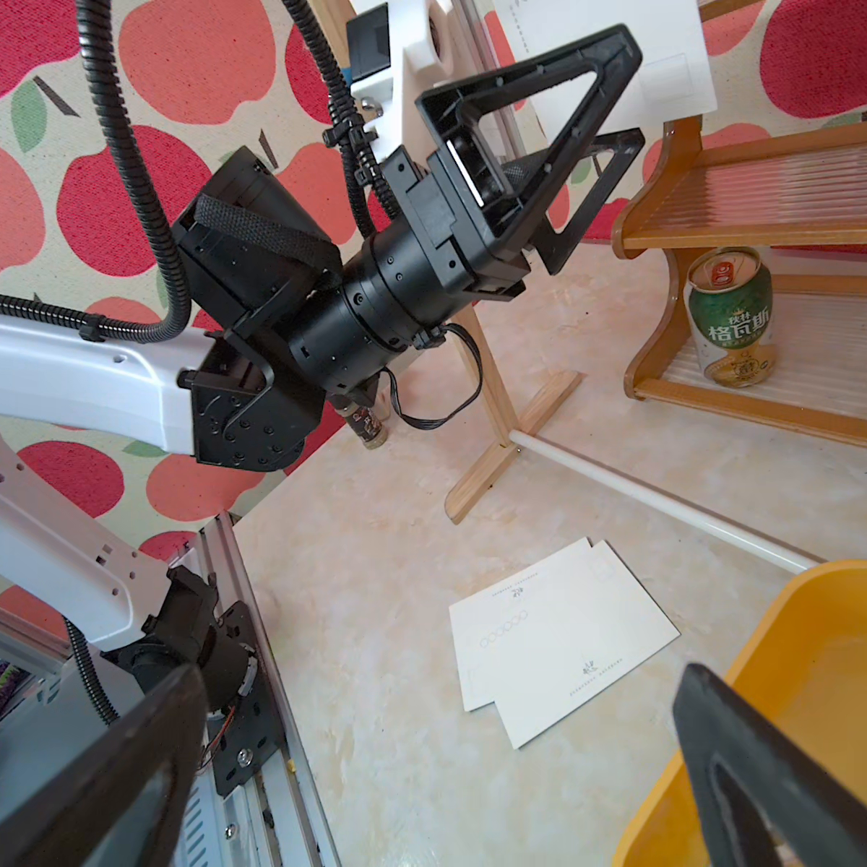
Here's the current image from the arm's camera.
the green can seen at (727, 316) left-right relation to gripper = Right.
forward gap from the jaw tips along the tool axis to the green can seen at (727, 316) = 33.9 cm.
